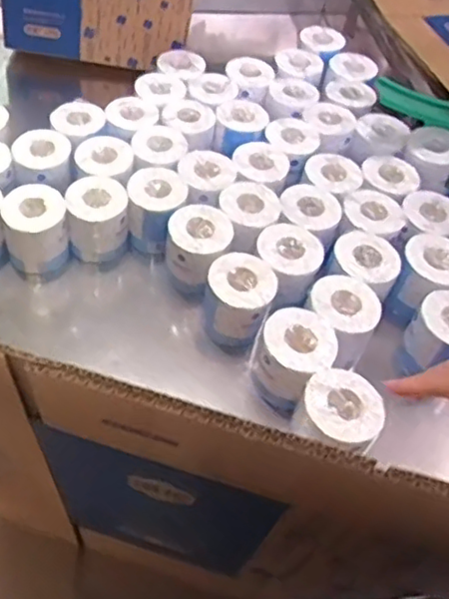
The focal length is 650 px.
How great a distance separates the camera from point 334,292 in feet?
3.208

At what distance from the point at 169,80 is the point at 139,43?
182mm

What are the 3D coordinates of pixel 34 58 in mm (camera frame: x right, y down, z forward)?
(-437, -553, 1402)

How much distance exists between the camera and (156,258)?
3.619 feet

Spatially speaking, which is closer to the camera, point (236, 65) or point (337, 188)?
point (337, 188)

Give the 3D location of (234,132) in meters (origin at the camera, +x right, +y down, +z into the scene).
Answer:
(0.020, -0.314, 1.197)

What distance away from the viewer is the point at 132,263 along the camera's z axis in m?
1.102

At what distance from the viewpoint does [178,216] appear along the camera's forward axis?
1.015m

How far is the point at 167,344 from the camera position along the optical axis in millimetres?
1006

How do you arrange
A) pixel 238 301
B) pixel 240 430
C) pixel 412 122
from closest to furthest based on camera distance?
pixel 240 430 < pixel 238 301 < pixel 412 122

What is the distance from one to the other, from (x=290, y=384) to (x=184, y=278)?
24.4 cm

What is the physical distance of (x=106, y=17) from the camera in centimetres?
131.0

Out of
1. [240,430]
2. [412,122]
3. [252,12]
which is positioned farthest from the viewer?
[252,12]

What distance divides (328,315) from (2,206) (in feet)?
1.682

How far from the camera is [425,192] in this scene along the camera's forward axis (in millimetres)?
1195

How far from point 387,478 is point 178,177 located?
0.795m

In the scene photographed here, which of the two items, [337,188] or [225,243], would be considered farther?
[337,188]

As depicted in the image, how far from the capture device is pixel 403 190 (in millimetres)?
1184

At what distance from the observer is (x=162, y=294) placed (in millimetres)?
1124

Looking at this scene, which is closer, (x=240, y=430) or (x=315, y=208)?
(x=240, y=430)

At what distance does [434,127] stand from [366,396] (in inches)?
24.73

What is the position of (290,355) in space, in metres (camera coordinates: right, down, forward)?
(0.087, 0.073, 0.906)

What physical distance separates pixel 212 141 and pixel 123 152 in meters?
0.198
